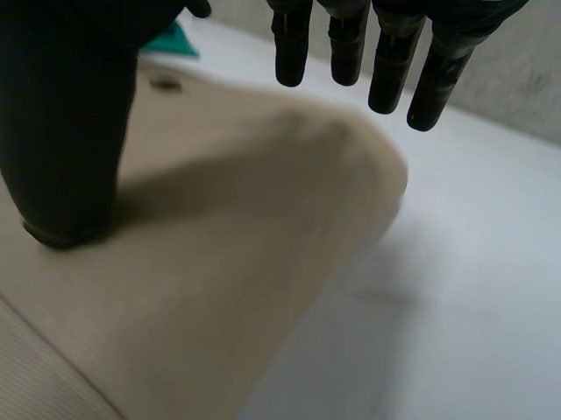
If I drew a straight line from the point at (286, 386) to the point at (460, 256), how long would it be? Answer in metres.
0.150
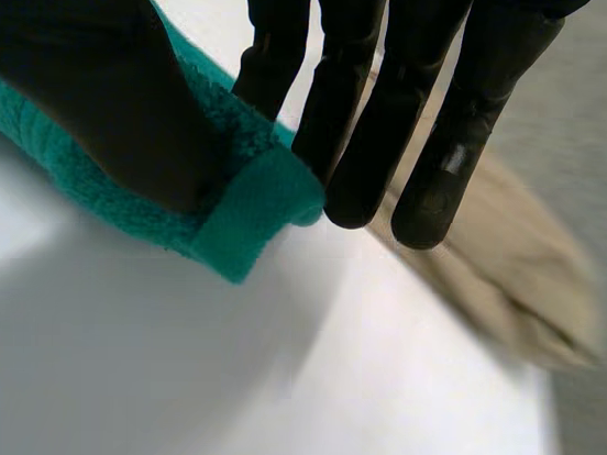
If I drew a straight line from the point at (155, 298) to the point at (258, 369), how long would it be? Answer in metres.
0.052
